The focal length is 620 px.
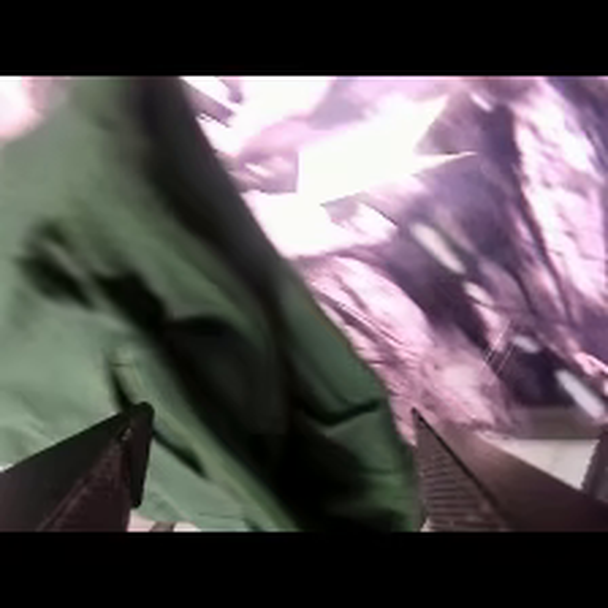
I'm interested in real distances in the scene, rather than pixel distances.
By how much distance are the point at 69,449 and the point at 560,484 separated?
9.8cm

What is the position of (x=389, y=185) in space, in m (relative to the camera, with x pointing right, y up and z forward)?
(0.035, 0.043, 0.174)

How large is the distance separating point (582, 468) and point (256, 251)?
0.411ft

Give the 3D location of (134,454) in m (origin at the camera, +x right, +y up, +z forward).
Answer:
(-0.031, -0.028, 0.149)

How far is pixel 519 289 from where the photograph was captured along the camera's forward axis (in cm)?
16.9

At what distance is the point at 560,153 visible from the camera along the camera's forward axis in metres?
0.144

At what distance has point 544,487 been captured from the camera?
118 mm

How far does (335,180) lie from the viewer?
184 mm

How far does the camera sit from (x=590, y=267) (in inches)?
6.09

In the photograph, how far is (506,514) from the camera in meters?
0.116

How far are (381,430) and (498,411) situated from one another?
0.047 m

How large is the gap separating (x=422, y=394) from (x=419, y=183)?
76 mm

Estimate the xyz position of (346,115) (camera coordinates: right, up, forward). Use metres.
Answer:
(0.022, 0.060, 0.169)

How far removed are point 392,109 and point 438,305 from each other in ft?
0.193

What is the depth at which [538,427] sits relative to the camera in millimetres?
191

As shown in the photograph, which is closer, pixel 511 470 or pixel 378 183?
pixel 511 470

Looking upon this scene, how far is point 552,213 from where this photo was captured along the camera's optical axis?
0.501ft

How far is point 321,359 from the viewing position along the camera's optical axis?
22.6 centimetres

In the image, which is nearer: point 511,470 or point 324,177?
point 511,470

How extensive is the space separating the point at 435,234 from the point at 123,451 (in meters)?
0.102
